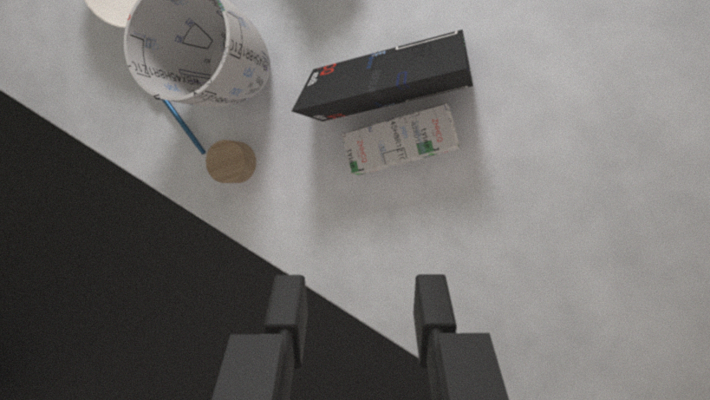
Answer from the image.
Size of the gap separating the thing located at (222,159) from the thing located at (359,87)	76 mm
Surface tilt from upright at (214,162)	90 deg
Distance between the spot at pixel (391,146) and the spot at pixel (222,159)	164 mm
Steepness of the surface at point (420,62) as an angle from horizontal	55 deg
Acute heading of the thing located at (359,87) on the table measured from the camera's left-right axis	11 deg
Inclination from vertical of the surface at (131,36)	2 deg
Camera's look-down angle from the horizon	73 deg
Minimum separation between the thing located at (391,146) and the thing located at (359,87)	14 mm
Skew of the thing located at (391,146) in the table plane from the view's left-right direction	14 deg
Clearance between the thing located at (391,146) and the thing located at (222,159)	99 mm
